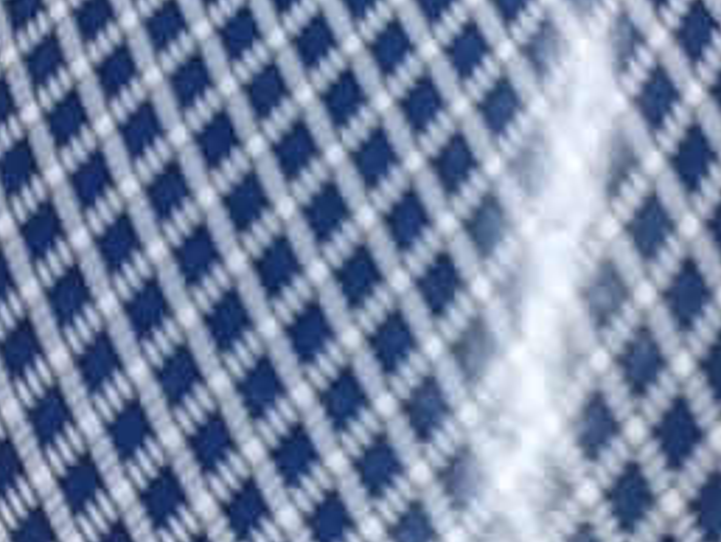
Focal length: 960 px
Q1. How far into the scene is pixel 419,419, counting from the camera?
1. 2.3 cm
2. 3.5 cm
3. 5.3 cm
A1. 2

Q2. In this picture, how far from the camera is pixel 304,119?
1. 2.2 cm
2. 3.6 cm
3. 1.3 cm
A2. 2

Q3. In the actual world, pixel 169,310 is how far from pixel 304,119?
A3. 0.9 cm

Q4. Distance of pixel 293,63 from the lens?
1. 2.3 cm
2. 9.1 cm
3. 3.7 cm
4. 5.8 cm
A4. 3

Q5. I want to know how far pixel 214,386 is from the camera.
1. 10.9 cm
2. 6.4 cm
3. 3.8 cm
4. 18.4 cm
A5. 3

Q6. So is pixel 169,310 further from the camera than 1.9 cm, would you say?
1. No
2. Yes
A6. 2

